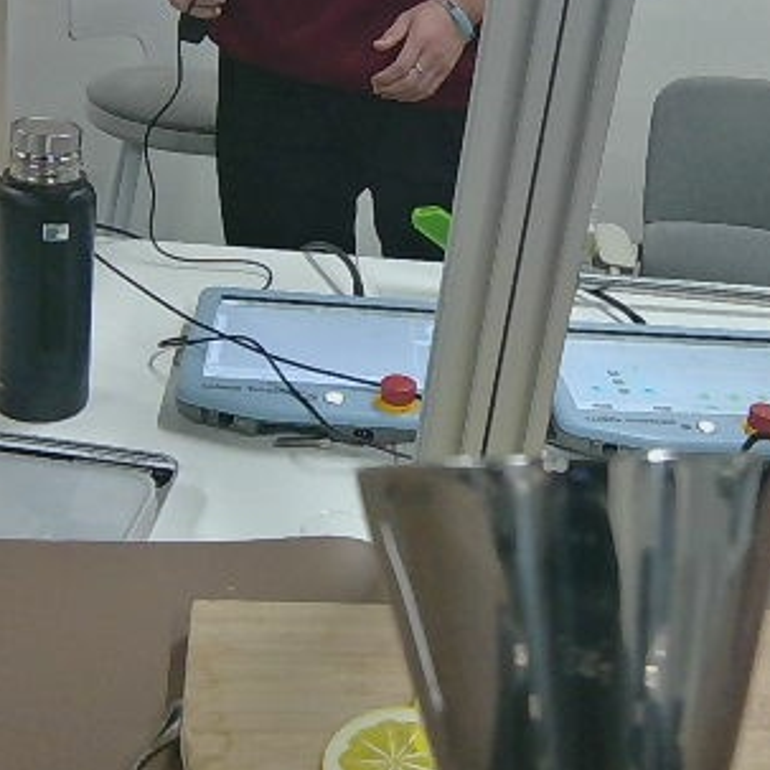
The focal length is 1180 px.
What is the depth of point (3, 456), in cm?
79.7
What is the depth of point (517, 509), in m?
0.12
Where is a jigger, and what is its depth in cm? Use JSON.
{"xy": [575, 601], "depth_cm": 12.2}
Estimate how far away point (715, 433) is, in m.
0.99
